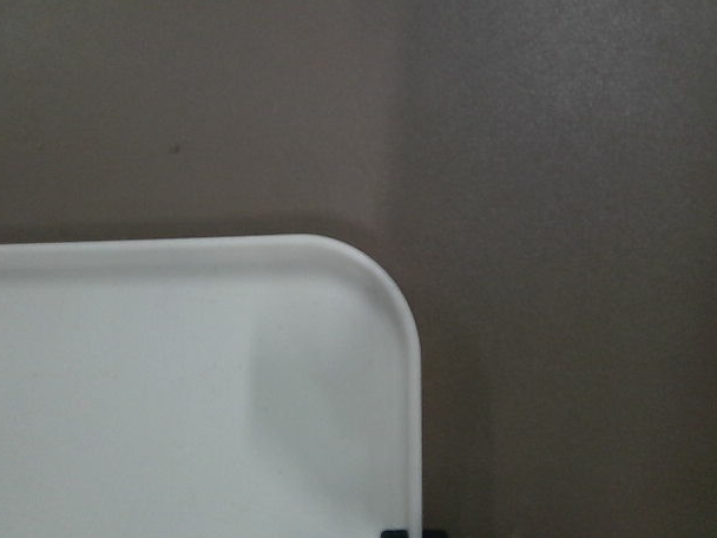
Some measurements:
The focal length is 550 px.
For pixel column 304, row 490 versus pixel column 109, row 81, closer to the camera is pixel column 304, row 490.
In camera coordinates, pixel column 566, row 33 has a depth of 15.4 cm.
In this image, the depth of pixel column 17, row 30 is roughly 20.2 cm.
